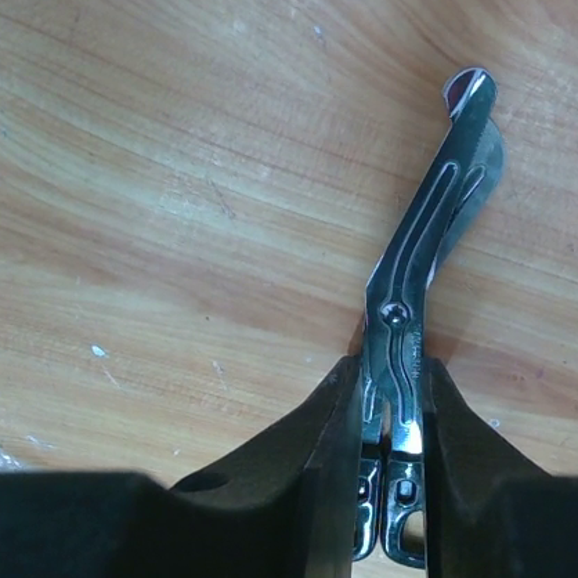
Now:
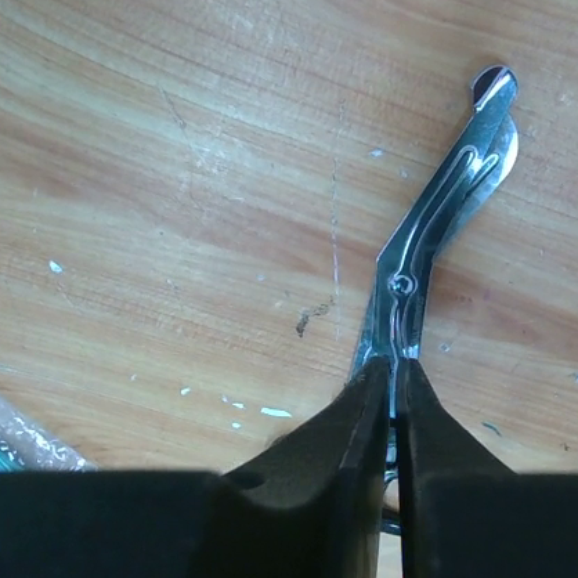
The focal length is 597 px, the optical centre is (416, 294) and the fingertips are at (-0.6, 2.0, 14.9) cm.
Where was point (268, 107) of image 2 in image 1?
[321, 197]
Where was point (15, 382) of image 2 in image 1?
[57, 457]
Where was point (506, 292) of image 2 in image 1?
[560, 371]
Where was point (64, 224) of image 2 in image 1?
[107, 311]
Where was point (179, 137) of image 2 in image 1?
[226, 227]
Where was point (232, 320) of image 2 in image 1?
[279, 399]
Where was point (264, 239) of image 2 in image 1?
[313, 324]
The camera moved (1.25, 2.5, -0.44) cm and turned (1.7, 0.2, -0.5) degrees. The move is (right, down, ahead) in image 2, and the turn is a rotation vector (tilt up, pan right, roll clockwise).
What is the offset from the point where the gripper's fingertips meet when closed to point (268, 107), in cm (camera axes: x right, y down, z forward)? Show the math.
Match in image 1: (321, 197)
Lens distortion: small
Without the rotation = (321, 197) rotated by (-1.7, -0.2, 0.5) degrees = (320, 214)
Shift in y = 214 − 107 = 107 px
Pixels from centre = 214 − 294 = -80 px
Depth = (focal length × move down − pixels from centre × move ahead) ÷ shift = (597 × 2.5 − (-80) × (-0.44)) ÷ 107 = (1492.5 − 35.2) ÷ 107 = 1457.3 ÷ 107 = 13.6 cm
Right of the camera = (x − centre x) × depth ÷ focal length = (268 − 416) × 13.6 ÷ 597 = -3.4 cm
Down from the camera = (y − centre y) × depth ÷ focal length = (107 − 294) × 13.6 ÷ 597 = -4.3 cm
Offset = (right, down, depth) − fingertips = (-3.4, -4.3, 13.6) − (-0.6, 2.0, 14.9) = (-2.8, -6.3, -1.3) cm
Is that point where the fingertips would close? no
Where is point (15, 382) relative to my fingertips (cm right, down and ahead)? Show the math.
Match in image 1: (57, 457)
Lens distortion: small
Without the rotation = (57, 457) rotated by (-1.7, -0.2, 0.5) degrees = (50, 473)
Shift in y = 473 − 382 = 91 px
Pixels from centre = 473 − 294 = 179 px
Depth = (focal length × move down − pixels from centre × move ahead) ÷ shift = (597 × 2.5 − 179 × (-0.44)) ÷ 91 = (1492.5 − (-78.76)) ÷ 91 = 1571.26 ÷ 91 = 17.3 cm
Right of the camera = (x − centre x) × depth ÷ focal length = (15 − 416) × 17.3 ÷ 597 = -11.6 cm
Down from the camera = (y − centre y) × depth ÷ focal length = (382 − 294) × 17.3 ÷ 597 = 2.6 cm
Offset = (right, down, depth) − fingertips = (-11.6, 2.6, 17.3) − (-0.6, 2.0, 14.9) = (-11.0, 0.6, 2.4) cm
Is that point where the fingertips would close? no
